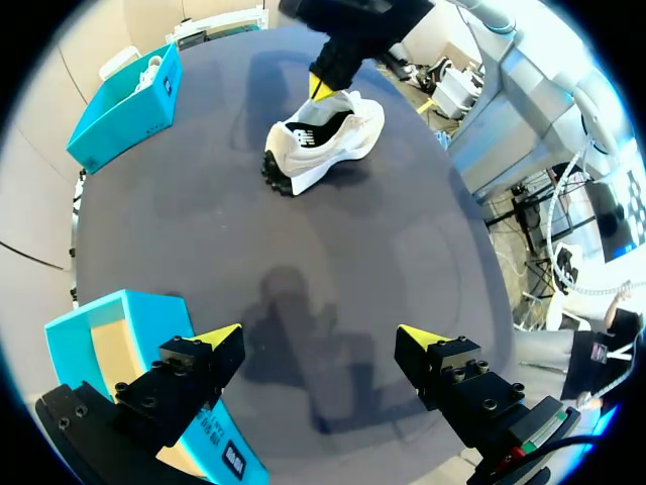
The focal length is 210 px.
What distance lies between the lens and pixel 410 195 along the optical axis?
15.24 inches

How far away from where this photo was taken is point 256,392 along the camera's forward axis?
261 mm

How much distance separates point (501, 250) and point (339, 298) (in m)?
1.816

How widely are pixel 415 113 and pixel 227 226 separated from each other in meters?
0.559

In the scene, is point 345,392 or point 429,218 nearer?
point 345,392

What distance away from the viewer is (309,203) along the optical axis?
351 mm

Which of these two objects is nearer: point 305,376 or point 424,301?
point 305,376

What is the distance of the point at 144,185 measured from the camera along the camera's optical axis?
316 millimetres

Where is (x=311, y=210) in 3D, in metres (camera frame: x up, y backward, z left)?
(0.061, -0.348, 0.016)

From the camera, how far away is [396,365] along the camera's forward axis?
30.0 centimetres

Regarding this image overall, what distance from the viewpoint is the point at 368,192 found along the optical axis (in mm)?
374

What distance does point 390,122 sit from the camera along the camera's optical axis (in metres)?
0.440

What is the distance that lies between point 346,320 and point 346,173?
0.258 m

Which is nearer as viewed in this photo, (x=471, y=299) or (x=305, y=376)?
(x=305, y=376)

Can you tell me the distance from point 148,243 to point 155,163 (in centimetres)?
18.4

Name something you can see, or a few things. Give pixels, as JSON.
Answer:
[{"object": "shoe", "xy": [323, 136]}, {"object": "empty box", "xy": [102, 349]}]

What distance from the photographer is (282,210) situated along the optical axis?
342mm

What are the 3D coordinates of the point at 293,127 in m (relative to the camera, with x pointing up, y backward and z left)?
(0.201, -0.317, 0.047)
